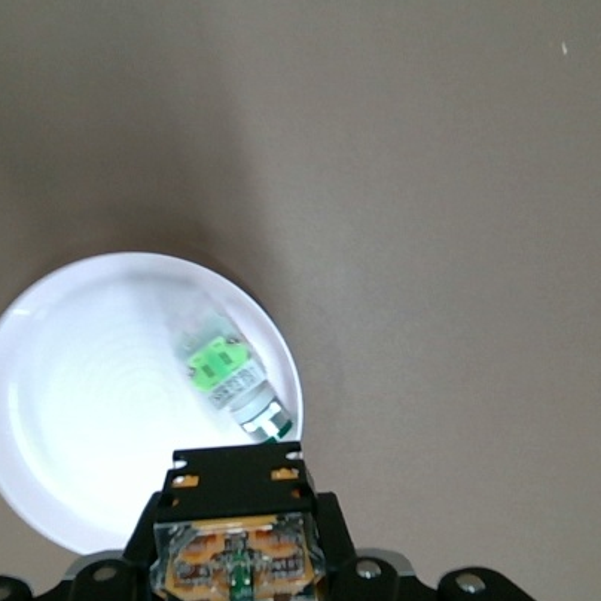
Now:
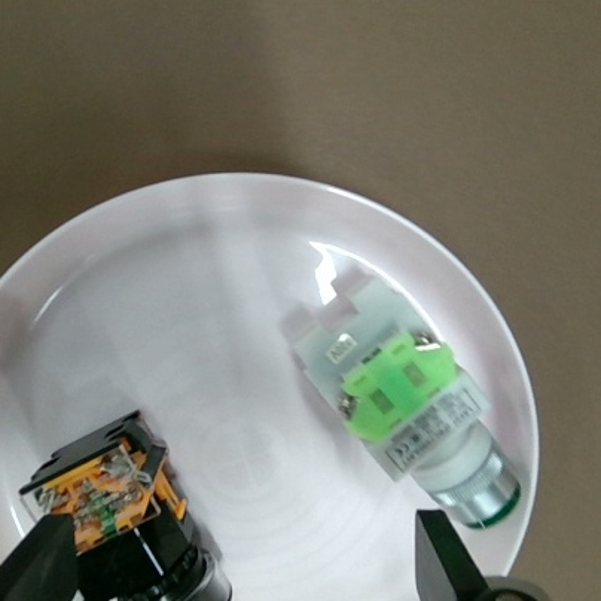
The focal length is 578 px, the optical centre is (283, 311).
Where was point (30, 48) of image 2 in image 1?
[40, 182]
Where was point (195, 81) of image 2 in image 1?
[125, 201]
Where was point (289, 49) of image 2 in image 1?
[174, 186]
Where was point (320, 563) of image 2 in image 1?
hidden
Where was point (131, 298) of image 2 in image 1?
[87, 313]
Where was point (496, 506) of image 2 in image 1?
[272, 432]
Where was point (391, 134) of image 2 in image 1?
[229, 231]
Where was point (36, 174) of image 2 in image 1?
[40, 246]
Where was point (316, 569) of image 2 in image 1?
hidden
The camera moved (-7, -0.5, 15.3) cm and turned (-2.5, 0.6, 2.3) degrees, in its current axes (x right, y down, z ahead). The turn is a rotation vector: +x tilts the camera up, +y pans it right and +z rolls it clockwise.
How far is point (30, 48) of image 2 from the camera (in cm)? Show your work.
Same point in image 1: (40, 182)
Lens distortion: small
Corrected for the turn = (40, 182) rotated by (2.5, -0.6, -2.3) degrees = (25, 165)
Disparity in y = 165 − 48 = 117 px
Pixels from centre = 165 − 311 = -146 px
Depth = (focal length × move down − pixels from centre × move ahead) / disparity = (578 × (-0.5) − (-146) × 15.3) / 117 = (-289 − (-2233.8)) / 117 = 1944.8 / 117 = 16.6 cm
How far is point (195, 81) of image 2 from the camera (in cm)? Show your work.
Same point in image 1: (125, 201)
Lens distortion: small
Corrected for the turn = (125, 201) rotated by (2.5, -0.6, -2.3) degrees = (112, 181)
Disparity in y = 181 − 81 = 100 px
Pixels from centre = 181 − 311 = -130 px
Depth = (focal length × move down − pixels from centre × move ahead) / disparity = (578 × (-0.5) − (-130) × 15.3) / 100 = (-289 − (-1989)) / 100 = 1700 / 100 = 17.0 cm
